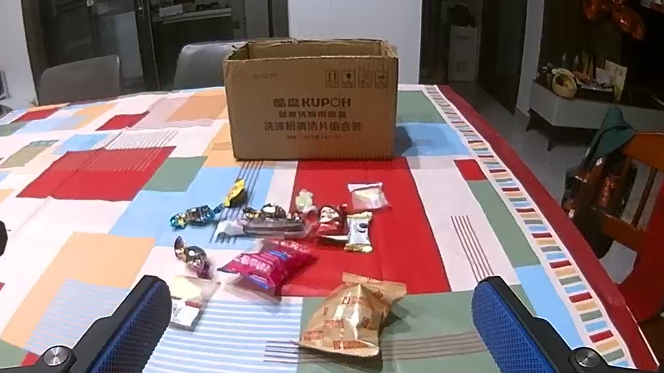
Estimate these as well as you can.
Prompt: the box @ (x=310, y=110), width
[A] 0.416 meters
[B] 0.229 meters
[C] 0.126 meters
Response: [B] 0.229 meters

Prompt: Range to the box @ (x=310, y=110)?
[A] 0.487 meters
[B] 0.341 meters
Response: [A] 0.487 meters

